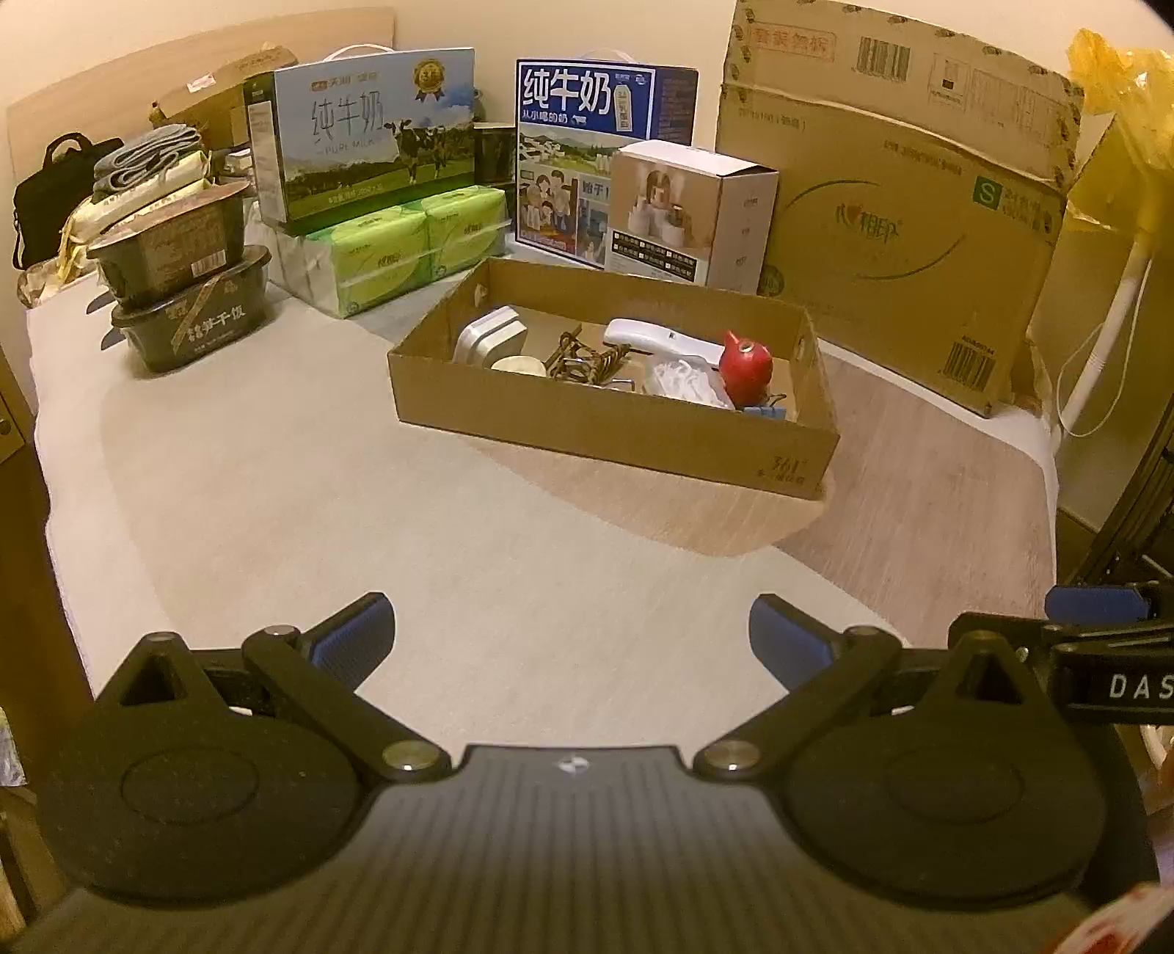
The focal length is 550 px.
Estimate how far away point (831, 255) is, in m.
0.520
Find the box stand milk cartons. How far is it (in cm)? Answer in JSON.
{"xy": [367, 143], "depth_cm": 51.9}
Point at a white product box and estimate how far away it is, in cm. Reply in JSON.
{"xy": [693, 213], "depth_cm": 46.8}
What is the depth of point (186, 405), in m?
0.438
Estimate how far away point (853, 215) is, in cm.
47.7
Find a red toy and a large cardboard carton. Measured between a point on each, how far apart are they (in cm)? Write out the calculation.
Red toy: pixel (745, 365), depth ≈ 41.5 cm
Large cardboard carton: pixel (895, 205), depth ≈ 44.0 cm
Gap across the image ≈ 26.6 cm
Depth gap = 44.0 - 41.5 = 2.5 cm
Distance = √(gap across the image² + depth gap²) = √(26.6² + 2.5²) = 26.7 cm
